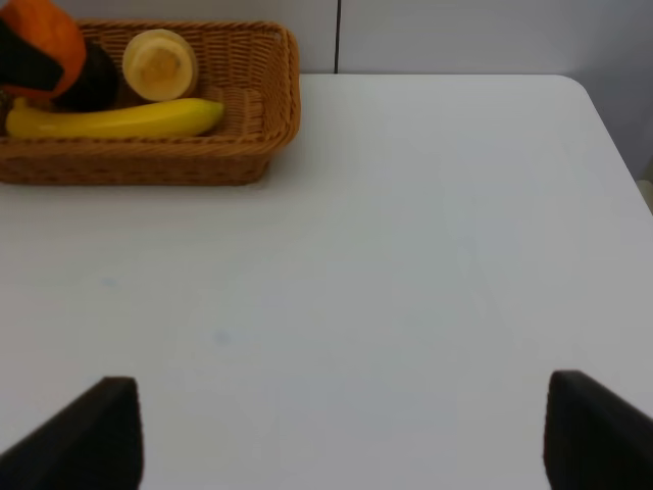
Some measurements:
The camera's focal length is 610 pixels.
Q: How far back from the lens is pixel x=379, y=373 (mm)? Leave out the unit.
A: 424
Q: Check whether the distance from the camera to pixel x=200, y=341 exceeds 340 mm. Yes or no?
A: Yes
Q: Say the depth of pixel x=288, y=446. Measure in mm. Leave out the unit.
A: 389
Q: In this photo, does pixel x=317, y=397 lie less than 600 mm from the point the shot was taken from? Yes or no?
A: Yes
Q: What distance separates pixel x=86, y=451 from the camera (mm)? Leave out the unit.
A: 95
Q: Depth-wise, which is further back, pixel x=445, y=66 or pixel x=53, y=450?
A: pixel x=445, y=66
